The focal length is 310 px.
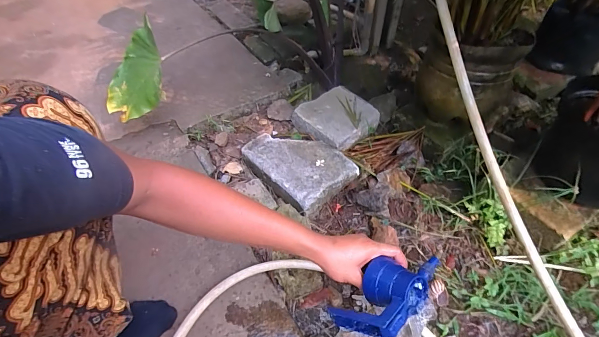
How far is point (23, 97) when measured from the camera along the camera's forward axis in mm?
324

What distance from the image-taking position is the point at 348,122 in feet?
3.009

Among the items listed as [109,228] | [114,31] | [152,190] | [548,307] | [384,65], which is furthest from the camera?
[114,31]

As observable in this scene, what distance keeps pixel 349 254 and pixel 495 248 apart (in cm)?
43.0

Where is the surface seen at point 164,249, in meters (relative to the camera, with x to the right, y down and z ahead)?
(-0.296, 0.178, 0.677)

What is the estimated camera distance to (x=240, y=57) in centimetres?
122.6

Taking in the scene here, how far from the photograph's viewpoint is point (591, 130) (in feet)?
2.042

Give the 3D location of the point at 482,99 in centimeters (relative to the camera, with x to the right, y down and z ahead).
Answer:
(48.0, -18.1, 80.8)

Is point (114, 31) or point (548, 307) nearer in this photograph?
point (548, 307)

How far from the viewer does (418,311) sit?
0.435m

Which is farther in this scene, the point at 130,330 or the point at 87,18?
the point at 87,18

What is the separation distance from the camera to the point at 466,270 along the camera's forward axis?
0.684 metres

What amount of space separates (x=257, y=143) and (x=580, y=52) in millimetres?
1140

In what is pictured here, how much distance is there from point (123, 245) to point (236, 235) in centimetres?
40.9

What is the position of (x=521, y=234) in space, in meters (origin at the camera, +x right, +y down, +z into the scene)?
(0.399, 0.119, 0.555)

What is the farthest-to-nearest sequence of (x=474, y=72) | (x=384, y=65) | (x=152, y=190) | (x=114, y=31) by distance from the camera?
(x=114, y=31) → (x=384, y=65) → (x=474, y=72) → (x=152, y=190)

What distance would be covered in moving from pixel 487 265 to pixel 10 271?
0.803m

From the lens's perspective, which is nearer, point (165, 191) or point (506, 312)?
point (165, 191)

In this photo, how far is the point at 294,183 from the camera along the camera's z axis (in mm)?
778

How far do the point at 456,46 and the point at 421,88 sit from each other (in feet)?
1.091

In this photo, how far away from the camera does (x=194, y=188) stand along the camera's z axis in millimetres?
394

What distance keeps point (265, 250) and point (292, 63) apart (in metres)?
0.799

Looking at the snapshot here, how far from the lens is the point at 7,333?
0.321m
